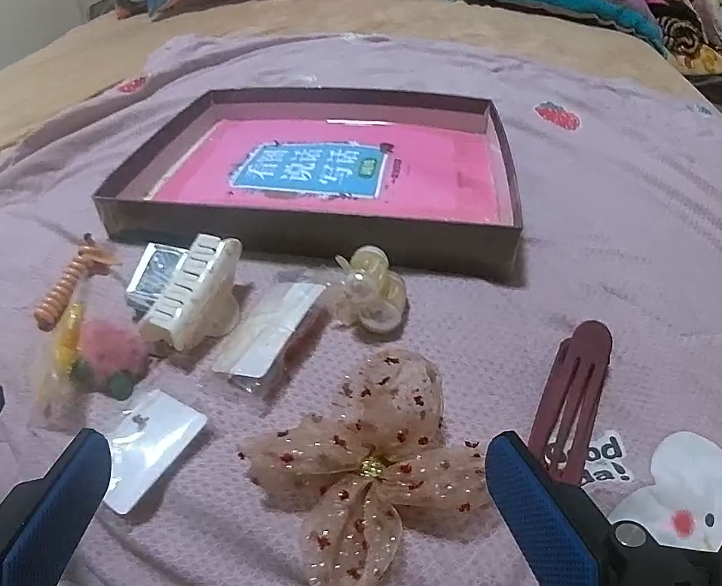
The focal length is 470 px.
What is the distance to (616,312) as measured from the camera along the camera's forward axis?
0.872ft

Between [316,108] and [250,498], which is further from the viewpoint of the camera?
[316,108]

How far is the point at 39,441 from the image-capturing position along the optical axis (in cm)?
19.6

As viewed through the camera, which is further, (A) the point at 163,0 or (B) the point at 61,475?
(A) the point at 163,0

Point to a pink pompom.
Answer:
(110,355)

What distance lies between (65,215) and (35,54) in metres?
1.303

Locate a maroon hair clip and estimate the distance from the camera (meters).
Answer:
[572, 384], 0.225 meters

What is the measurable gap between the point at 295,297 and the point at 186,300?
6.0 centimetres

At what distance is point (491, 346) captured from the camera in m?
0.250

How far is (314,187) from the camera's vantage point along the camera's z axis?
36.3 cm

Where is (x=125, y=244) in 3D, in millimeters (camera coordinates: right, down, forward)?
(-176, -38, 315)

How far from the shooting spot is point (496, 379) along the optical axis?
0.234 meters

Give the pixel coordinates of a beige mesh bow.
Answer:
(369,476)

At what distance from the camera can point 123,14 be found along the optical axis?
128.0cm

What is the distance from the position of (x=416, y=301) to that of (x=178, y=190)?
0.751ft

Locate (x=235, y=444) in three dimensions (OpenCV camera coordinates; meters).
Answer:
(-0.058, 0.072, 0.205)

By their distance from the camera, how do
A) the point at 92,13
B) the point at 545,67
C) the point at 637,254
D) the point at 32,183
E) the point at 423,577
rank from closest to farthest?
the point at 423,577, the point at 637,254, the point at 32,183, the point at 545,67, the point at 92,13

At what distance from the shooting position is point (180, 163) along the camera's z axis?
0.407 meters

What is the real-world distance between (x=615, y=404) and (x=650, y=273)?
12.5cm

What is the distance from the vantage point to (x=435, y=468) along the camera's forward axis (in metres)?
0.176
